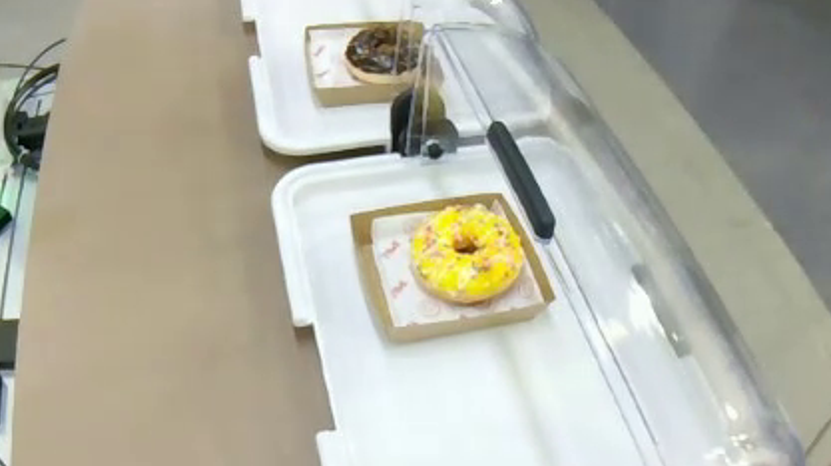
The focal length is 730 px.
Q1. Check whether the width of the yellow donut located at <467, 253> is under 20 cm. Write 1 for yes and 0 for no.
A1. 1

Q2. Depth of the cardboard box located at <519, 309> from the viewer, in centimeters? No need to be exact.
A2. Roughly 58 cm.

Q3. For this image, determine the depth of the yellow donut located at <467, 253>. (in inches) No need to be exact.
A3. 24 in, roughly.

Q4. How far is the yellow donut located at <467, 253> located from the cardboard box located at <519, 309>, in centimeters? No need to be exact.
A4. They're about 7 cm apart.

